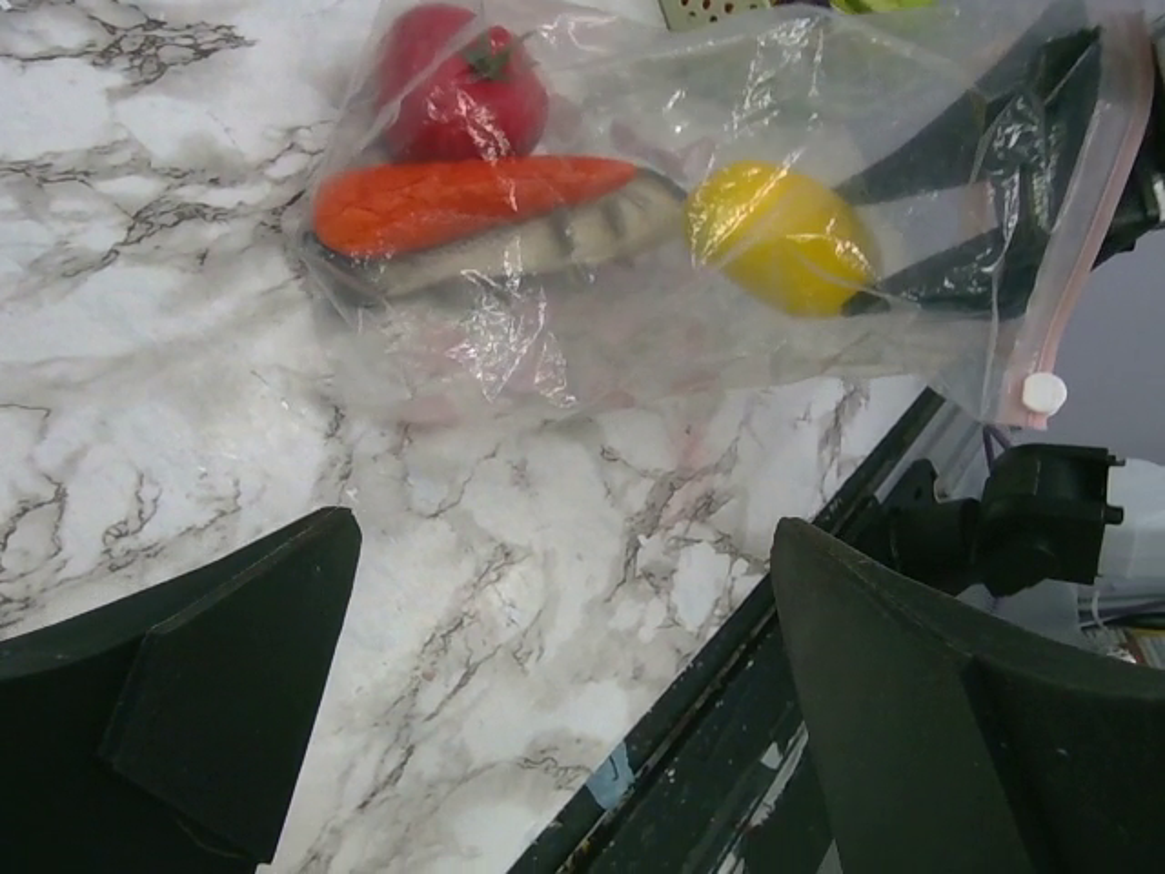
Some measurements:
Numbering the items starting from the image's left edge, which gets number 1, the lemon near 767,223 or the orange carrot near 386,208?
Answer: The orange carrot.
If a sideways scanning beam hits the lemon near 767,223 after the red tomato near 476,101, is it travelling toward the left or right?
Answer: Right.
